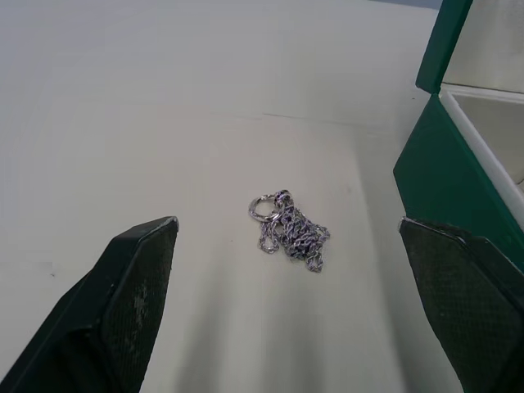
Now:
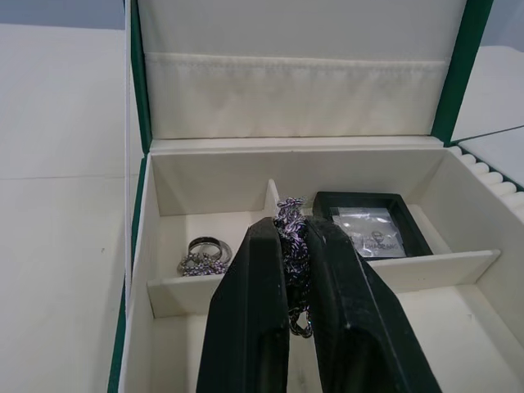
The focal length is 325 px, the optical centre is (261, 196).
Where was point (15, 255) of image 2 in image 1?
[259, 185]
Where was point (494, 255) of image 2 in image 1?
out of view
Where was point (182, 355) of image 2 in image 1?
hidden
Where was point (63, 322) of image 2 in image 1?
[333, 262]
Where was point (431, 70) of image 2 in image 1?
out of view
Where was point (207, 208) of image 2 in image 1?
hidden
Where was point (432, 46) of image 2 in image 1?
out of view
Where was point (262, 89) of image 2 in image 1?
out of view
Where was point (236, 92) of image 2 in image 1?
out of view
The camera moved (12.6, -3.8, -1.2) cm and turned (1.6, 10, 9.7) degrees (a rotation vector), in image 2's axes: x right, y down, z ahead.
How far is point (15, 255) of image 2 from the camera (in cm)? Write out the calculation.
In image 1: (259, 185)
Lens distortion: small
Corrected for the turn = (259, 185) rotated by (-1.6, -10, -9.7) degrees = (201, 199)
Disparity in x = 201 - 15 = 186 px
Pixels from centre = 201 - 261 = -60 px
Depth = (focal length × move right - pixels from centre × move ahead) / disparity = (325 × 12.6 - (-60) × (-1.2)) / 186 = (4095 - 72) / 186 = 4023 / 186 = 21.6 cm
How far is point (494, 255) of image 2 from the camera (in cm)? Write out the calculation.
In image 1: out of view, so can't triangulate
Depth ≈ 19.7 cm
